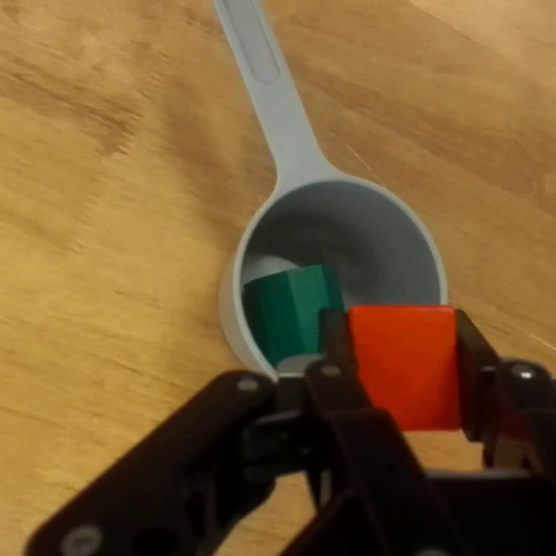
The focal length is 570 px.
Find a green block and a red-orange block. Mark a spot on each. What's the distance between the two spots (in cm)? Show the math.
Green block: at (288, 296), depth ~ 23.5 cm
Red-orange block: at (401, 333), depth ~ 15.5 cm
Gap in the image plane ~ 3.2 cm
Depth gap = 23.5 - 15.5 = 8.0 cm
Distance = sqrt(gap in the image plane**2 + depth gap**2) = sqrt(3.2**2 + 8.0**2) = 8.6 cm
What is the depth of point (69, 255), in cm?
23.5
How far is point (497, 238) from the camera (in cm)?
30.9
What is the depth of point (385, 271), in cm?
24.6
